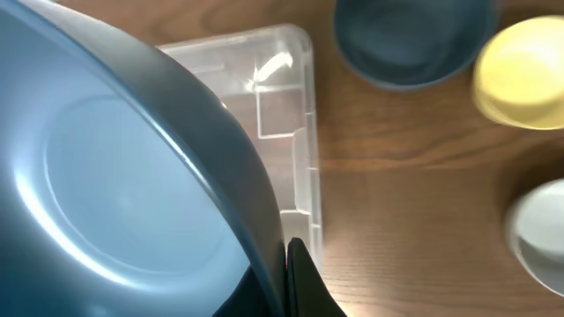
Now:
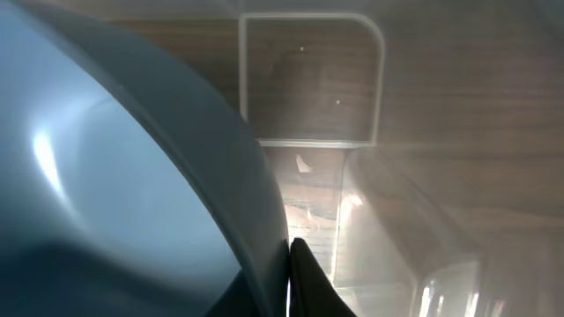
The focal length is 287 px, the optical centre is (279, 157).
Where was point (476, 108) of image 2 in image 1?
[354, 115]
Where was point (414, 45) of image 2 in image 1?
[323, 95]
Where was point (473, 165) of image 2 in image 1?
[359, 140]
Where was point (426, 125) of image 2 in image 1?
[334, 124]
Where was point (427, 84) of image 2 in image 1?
[331, 108]
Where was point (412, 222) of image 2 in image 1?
[338, 170]
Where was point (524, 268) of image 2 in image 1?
[399, 190]
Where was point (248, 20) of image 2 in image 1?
[260, 94]
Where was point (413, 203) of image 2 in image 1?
[336, 160]
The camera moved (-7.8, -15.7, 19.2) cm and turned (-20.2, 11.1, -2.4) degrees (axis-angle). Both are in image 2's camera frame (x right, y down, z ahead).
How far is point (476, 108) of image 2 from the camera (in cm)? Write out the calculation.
Match in image 1: (354, 115)
Lens distortion: small
With the camera's turn undone = (354, 115) rotated by (20.2, -11.1, 2.4) degrees = (306, 7)
Parallax in x = 306 - 476 = -170 px
Pixels from centre = 306 - 279 = 27 px
Depth = (focal length * move right - pixels from centre * move ahead) / parallax = (287 * (-7.8) - 27 * 19.2) / (-170) = (-2238.6 - 518.4) / (-170) = -2757 / (-170) = 16.2 cm
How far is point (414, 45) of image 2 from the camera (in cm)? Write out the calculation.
Match in image 1: (323, 95)
Lens distortion: small
With the camera's turn undone = (323, 95) rotated by (20.2, -11.1, 2.4) degrees = (274, -23)
Parallax in x = 274 - 414 = -140 px
Pixels from centre = 274 - 279 = -5 px
Depth = (focal length * move right - pixels from centre * move ahead) / parallax = (287 * (-7.8) - (-5) * 19.2) / (-140) = (-2238.6 - (-96)) / (-140) = -2142.6 / (-140) = 15.3 cm
